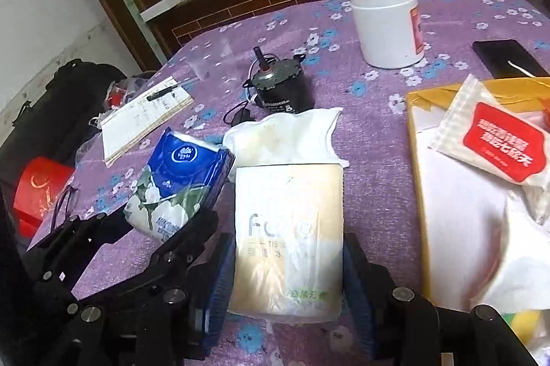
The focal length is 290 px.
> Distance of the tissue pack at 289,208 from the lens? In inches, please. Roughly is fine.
Somewhere near 5in.
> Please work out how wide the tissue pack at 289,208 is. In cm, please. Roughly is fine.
roughly 4cm
